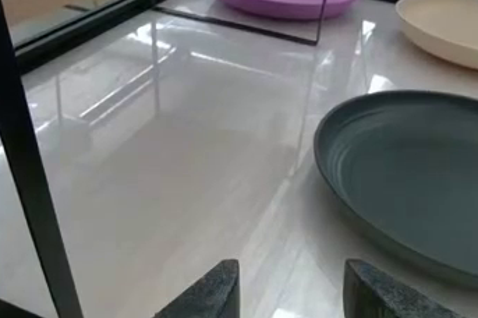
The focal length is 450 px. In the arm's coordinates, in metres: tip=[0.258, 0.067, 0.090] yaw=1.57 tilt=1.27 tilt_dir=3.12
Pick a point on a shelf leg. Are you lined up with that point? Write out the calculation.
Shelf leg: at (13, 133)
Spot straight below the gripper: below the image
Error right in the image ≈ -0.080 m
Error up in the image ≈ 0.038 m
Image right, in the arm's axes = (cos(yaw), sin(yaw)) = (cos(1.57), sin(1.57)) = (0.001, 1.000)
Image up, in the arm's axes = (-sin(yaw), cos(yaw)) = (-1.000, 0.001)
Move = error right * image right + error up * image up = -0.080 * (0.001, 1.000) + 0.038 * (-1.000, 0.001) = (-0.038, -0.080) m
New position = tip + move = (0.258, 0.067) + (-0.038, -0.080) = (0.220, -0.013) m
Length of the move = sqrt((-0.038)^2 + (-0.080)^2) = 0.089 m
Lined up (within 0.02 m)? 0.089 >= 0.02, so no
